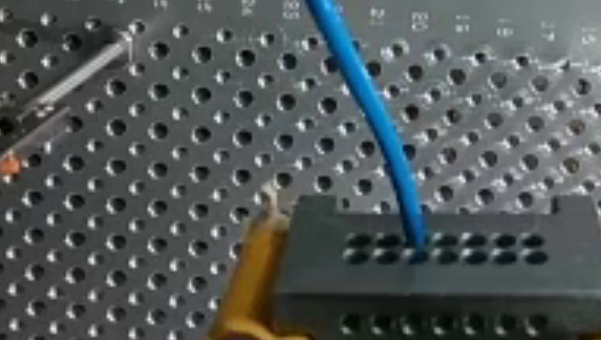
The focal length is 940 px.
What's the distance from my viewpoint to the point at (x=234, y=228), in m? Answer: ~0.483 metres
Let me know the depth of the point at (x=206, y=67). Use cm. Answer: ~45.5 centimetres
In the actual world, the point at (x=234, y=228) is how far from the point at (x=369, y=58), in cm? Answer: ~11.1 centimetres
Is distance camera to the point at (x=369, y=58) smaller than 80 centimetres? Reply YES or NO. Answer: YES
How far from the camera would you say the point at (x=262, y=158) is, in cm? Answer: ~47.1 centimetres
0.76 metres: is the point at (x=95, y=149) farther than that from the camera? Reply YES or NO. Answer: NO
